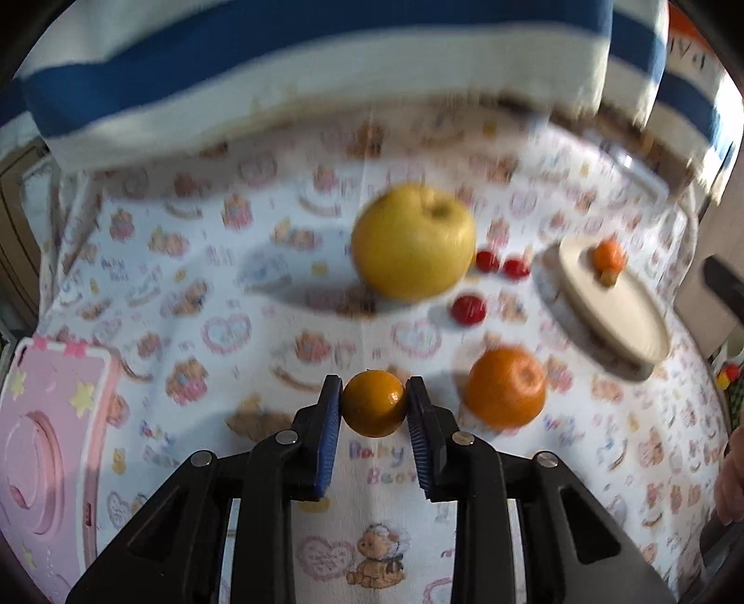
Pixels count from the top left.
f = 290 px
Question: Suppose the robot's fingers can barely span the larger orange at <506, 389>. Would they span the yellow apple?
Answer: no

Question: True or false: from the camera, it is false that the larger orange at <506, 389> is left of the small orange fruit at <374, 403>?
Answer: true

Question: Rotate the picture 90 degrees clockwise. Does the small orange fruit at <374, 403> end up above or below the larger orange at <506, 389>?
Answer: above

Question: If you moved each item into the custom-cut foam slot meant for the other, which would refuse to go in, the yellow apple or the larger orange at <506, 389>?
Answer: the yellow apple

